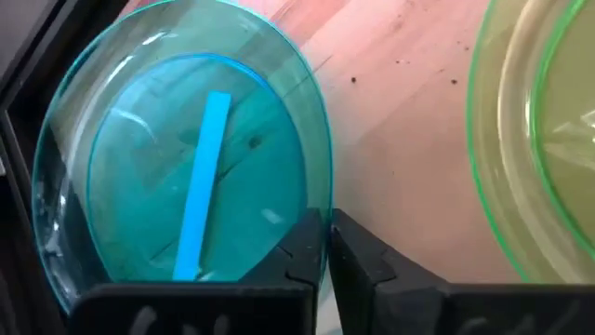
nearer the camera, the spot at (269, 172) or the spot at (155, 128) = spot at (269, 172)
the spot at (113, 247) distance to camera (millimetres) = 149
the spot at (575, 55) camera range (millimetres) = 79
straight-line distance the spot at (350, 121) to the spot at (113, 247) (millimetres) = 131
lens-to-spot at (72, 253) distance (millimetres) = 152
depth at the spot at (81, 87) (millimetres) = 161
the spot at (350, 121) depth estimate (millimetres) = 104
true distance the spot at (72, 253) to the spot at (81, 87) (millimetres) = 88
